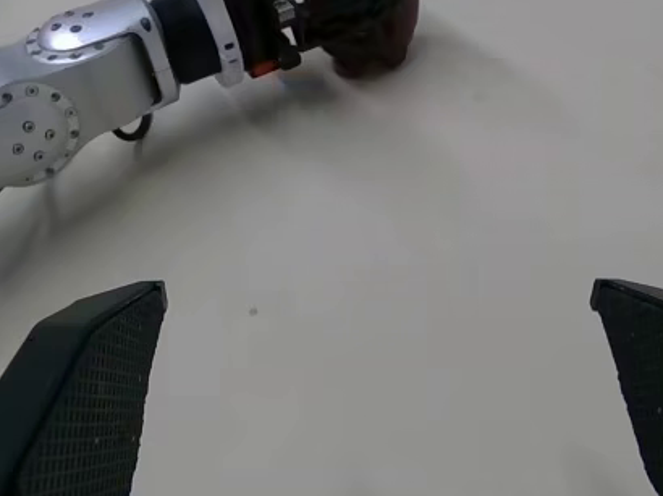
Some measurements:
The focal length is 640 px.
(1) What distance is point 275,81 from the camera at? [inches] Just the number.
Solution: 16.2
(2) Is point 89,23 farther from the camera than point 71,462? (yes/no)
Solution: Yes
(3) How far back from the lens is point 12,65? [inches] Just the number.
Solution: 11.9
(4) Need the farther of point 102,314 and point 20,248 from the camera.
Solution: point 20,248
